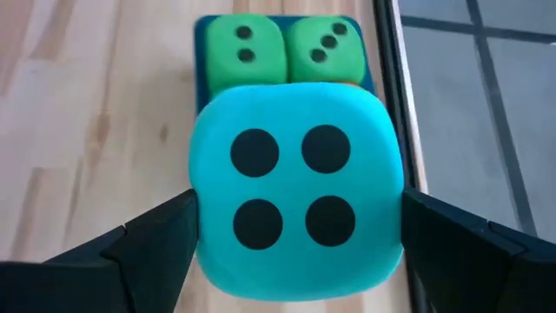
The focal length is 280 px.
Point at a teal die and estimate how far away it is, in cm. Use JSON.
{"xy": [296, 174], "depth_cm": 10.0}
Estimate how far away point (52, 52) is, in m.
0.331
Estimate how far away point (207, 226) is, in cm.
10.0
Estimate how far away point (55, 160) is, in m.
0.297
